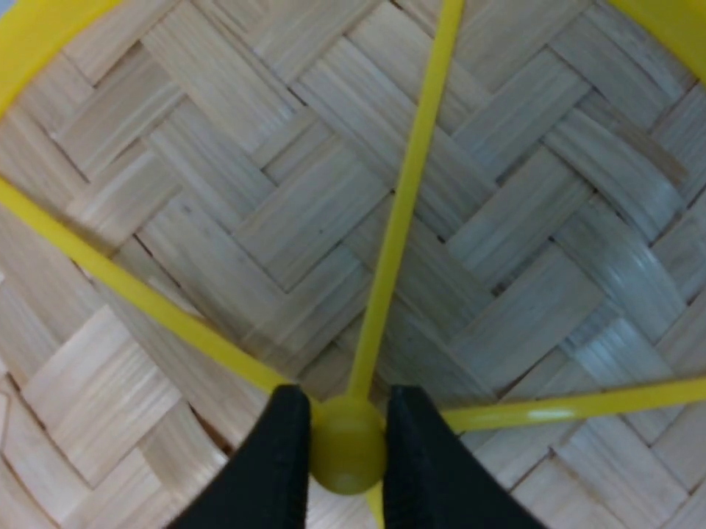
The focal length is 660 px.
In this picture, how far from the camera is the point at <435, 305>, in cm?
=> 13.7
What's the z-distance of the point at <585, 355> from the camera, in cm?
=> 13.7
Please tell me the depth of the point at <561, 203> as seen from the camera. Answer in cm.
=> 14.1
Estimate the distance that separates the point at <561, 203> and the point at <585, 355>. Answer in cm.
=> 3.2
